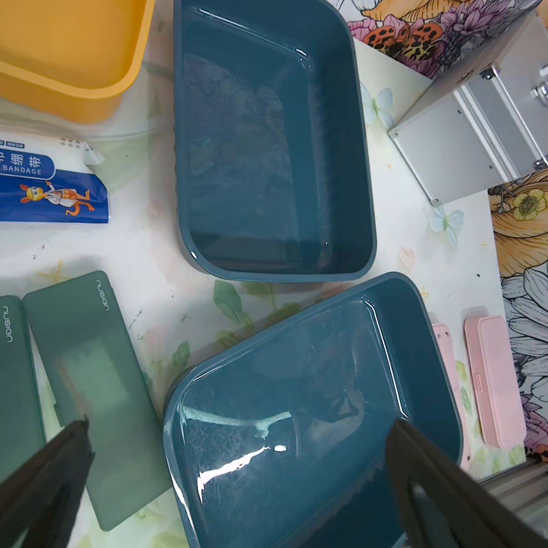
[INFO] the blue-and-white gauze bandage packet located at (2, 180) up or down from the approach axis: up
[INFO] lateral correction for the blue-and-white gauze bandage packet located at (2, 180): left
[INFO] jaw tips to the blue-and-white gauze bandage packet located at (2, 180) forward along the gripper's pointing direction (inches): 7.6
